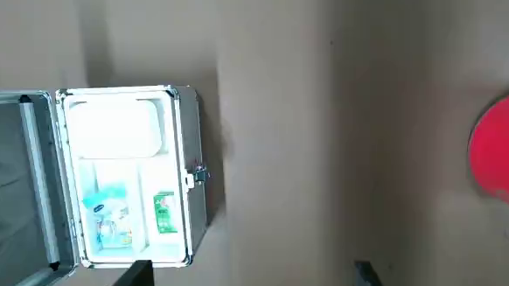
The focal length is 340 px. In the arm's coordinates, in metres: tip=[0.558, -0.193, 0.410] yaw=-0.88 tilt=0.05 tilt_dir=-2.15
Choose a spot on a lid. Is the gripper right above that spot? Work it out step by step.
Lid: at (33, 255)
Spot straight below the gripper: (269, 143)
Error right in the image ≈ -0.307 m
Error up in the image ≈ -0.125 m
Image right, in the arm's axes = (cos(yaw), sin(yaw)) = (cos(-0.88), sin(-0.88)) = (0.637, -0.771)
Image up, in the arm's axes = (-sin(yaw), cos(yaw)) = (0.771, 0.637)
Move = error right * image right + error up * image up = -0.307 * (0.637, -0.771) + (-0.125) * (0.771, 0.637) = (-0.292, 0.157) m
Goal = tip + move = (0.558, -0.193) + (-0.292, 0.157) = (0.266, -0.036) m
Length of the move = sqrt((-0.292)^2 + 0.157^2) = 0.332 m
Lined up (within 0.02 m)? 0.332 >= 0.02, so no
